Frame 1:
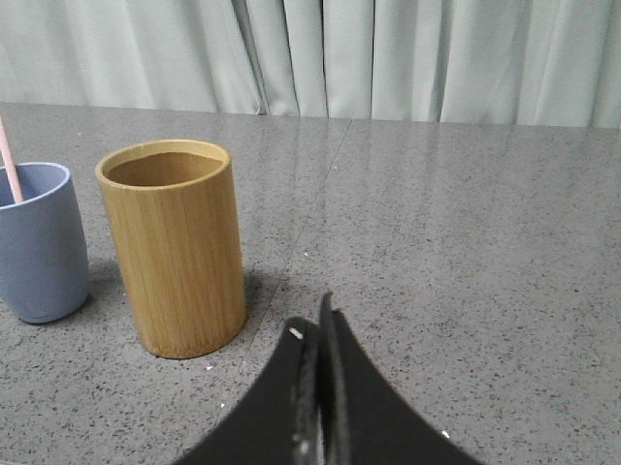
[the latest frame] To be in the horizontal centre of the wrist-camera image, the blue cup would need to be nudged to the right.
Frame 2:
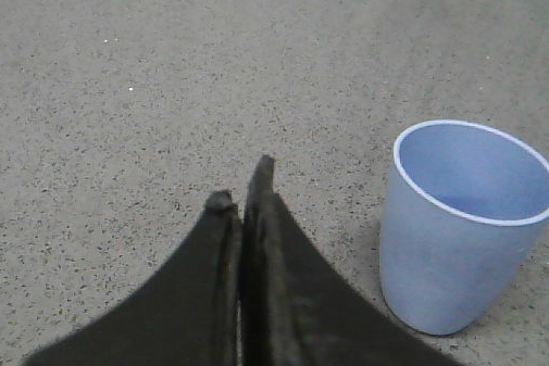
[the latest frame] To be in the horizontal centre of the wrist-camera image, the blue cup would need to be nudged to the left.
